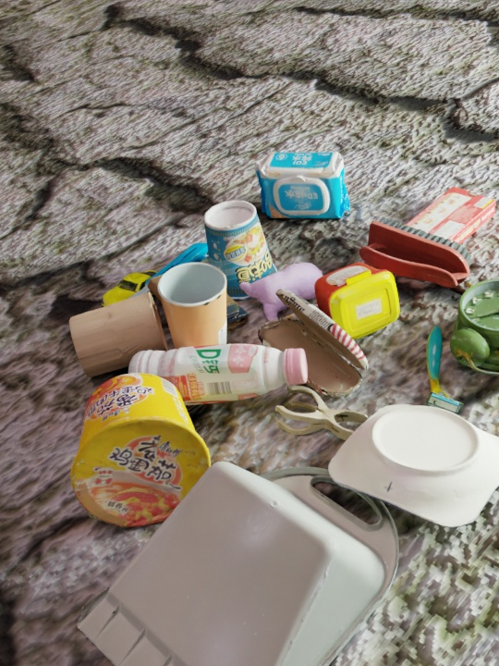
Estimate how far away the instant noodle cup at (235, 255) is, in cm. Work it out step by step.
Edge pixels: (214, 205), (245, 298)
Real size across the view ≈ 13.4 cm
Size in pixels = √((245 - 214)² + (298 - 205)²) = 98 px
Focal length ≈ 850 px
Depth = focal length · real size / size in pixels = 850 · 13.4 / 98 = 116.2 cm
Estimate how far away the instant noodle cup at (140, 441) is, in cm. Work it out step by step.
Edge pixels: (140, 373), (140, 527)
Real size across the view ≈ 16.1 cm
Size in pixels = 527 - 373 = 154 px
Depth = focal length · real size / size in pixels = 850 · 16.1 / 154 = 88.9 cm
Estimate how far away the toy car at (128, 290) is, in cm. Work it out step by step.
Edge pixels: (102, 306), (153, 271)
Real size across the view ≈ 8.4 cm
Size in pixels = √((153 - 102)² + (306 - 271)²) = 62 px
Depth = focal length · real size / size in pixels = 850 · 8.4 / 62 = 115.2 cm
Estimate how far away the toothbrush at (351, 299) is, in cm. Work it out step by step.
Edge pixels: (316, 299), (399, 299)
Real size across the view ≈ 11.0 cm
Size in pixels = 399 - 316 = 83 px
Depth = focal length · real size / size in pixels = 850 · 11.0 / 83 = 112.7 cm
